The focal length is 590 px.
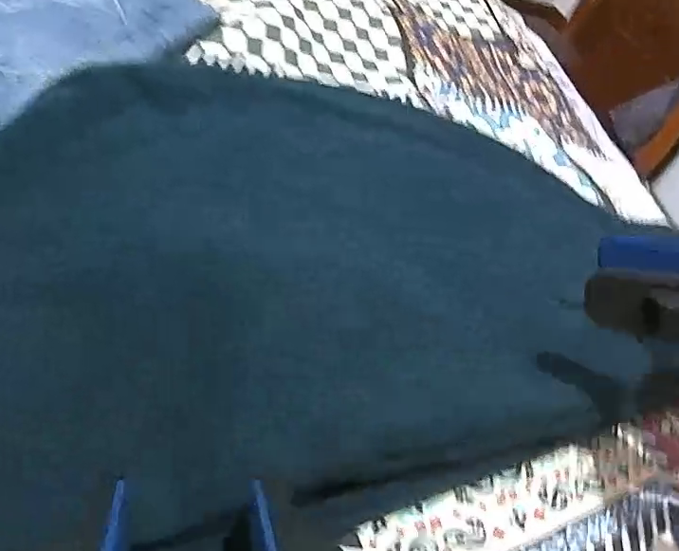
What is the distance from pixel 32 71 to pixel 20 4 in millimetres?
99

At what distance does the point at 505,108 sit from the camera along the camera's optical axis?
0.524m

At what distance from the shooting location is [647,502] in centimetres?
18.2

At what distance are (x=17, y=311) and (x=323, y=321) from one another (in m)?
0.098

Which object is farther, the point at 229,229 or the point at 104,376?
the point at 229,229

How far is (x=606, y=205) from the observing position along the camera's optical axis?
1.559 ft

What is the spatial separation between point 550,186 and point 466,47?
0.303 m

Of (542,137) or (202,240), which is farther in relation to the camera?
(542,137)

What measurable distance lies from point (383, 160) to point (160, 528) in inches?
7.68

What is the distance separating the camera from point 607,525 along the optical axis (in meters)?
0.168

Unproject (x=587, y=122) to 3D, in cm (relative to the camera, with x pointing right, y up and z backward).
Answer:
(29.8, 18.1, -62.7)

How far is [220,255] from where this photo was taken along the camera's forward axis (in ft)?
0.617

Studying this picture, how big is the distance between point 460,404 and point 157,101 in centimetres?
19.5

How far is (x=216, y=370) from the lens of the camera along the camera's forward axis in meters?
0.156

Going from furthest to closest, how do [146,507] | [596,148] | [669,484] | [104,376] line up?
1. [596,148]
2. [669,484]
3. [104,376]
4. [146,507]

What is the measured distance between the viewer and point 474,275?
0.224 metres

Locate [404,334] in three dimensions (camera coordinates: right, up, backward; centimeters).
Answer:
(2.1, -1.8, -18.2)

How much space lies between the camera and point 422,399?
0.165 metres

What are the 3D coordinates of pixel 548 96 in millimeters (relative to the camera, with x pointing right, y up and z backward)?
(241, 200, -605)

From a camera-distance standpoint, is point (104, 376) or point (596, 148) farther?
point (596, 148)

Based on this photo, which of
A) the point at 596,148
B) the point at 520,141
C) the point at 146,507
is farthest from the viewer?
the point at 596,148

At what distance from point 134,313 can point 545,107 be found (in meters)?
0.549

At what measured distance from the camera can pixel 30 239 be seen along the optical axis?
192mm
